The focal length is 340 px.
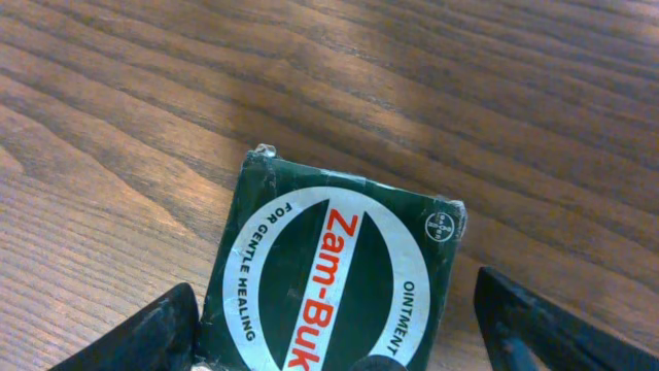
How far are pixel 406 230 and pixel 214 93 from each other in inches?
3.33

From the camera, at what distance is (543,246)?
0.104m

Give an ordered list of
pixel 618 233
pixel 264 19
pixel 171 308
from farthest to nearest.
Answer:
1. pixel 264 19
2. pixel 618 233
3. pixel 171 308

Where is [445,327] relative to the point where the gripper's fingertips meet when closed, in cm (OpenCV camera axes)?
(3.8, 1.0, 1.1)

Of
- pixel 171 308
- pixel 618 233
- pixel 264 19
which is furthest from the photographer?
pixel 264 19

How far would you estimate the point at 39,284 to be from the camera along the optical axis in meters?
0.125

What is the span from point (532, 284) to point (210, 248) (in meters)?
0.106

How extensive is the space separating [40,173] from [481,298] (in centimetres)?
16.2

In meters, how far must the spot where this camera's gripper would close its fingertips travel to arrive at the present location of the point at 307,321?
0.009

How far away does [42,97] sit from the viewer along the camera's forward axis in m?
0.132

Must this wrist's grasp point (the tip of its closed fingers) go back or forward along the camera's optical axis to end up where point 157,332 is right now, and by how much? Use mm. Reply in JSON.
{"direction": "back", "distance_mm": 22}

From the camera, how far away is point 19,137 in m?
0.132

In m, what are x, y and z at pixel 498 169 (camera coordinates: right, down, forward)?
(0.056, -0.005, 0.107)

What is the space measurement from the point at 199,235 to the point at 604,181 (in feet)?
0.440

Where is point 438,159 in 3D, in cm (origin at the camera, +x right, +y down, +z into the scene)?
(3.7, -0.8, 11.0)

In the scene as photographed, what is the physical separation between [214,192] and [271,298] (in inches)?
1.90

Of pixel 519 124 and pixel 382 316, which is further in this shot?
pixel 519 124

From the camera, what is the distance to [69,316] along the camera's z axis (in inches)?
4.83

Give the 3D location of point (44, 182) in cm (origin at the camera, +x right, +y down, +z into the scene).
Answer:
(-11.0, 0.0, 12.9)

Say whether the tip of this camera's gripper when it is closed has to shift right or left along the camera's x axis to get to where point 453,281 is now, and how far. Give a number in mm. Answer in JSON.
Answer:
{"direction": "right", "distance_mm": 41}

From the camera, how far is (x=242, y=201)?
0.091 m

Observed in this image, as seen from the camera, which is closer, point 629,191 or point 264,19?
point 629,191

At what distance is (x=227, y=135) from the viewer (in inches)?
4.74

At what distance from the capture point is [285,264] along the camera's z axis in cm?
8.9

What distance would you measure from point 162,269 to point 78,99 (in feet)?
0.246

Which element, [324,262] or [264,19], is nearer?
[324,262]

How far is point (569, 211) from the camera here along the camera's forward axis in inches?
4.07
